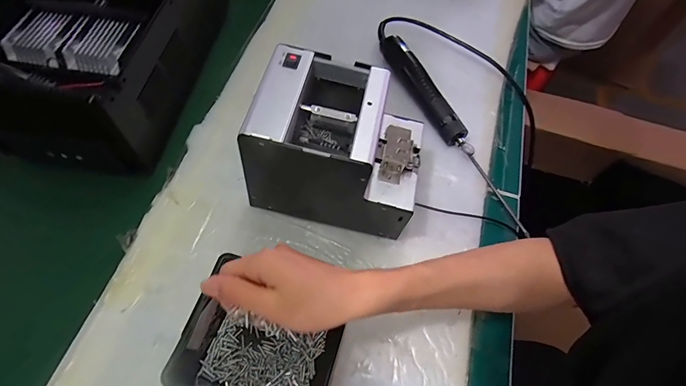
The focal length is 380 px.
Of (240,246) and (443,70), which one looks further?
(443,70)

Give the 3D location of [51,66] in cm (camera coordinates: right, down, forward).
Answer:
(-33.4, -14.5, 43.3)

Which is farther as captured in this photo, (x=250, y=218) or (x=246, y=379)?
(x=250, y=218)

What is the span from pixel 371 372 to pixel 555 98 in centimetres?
104.9

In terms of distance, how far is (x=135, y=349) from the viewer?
0.372 meters

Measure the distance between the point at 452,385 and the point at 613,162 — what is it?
36.50 inches

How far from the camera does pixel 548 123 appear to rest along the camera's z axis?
1201 millimetres

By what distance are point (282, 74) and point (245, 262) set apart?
0.616 ft

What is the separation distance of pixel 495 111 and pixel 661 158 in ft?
3.232

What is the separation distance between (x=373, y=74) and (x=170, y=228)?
0.937 ft

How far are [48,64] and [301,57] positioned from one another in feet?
0.980

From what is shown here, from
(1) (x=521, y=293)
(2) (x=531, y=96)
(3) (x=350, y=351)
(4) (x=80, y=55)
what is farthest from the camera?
(2) (x=531, y=96)

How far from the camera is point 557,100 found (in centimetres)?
111.9

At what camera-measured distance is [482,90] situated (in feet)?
1.946

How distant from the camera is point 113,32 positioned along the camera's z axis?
45.2 cm

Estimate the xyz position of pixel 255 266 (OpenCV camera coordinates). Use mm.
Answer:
(-68, 57, 293)

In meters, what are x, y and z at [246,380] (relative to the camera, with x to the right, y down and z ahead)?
(-0.091, 0.176, 0.356)

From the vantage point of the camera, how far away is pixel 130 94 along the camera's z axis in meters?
0.424

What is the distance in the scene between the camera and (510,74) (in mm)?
607

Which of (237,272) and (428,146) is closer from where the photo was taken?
(237,272)

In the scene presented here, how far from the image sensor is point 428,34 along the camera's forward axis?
603mm

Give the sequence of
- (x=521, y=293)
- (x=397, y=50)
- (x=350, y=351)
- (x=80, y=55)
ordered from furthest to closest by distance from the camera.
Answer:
1. (x=397, y=50)
2. (x=80, y=55)
3. (x=350, y=351)
4. (x=521, y=293)

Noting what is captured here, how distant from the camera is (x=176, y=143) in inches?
19.52
